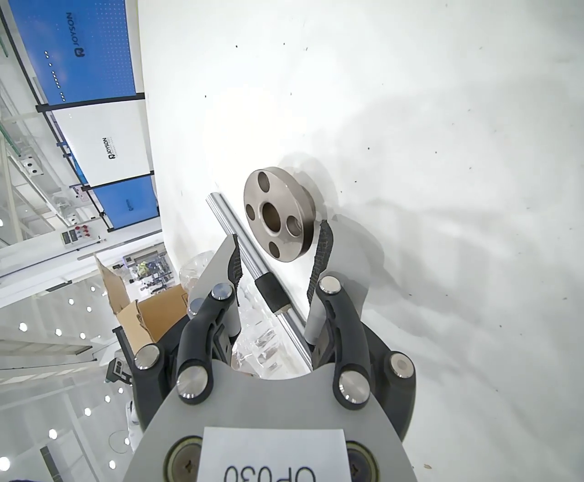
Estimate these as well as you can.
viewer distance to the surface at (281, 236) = 5 in
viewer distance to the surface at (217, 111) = 7 in
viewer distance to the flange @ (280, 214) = 5 in
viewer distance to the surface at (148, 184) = 152 in
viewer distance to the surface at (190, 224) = 16 in
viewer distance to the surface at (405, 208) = 3 in
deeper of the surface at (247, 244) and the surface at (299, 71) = The surface at (247, 244)
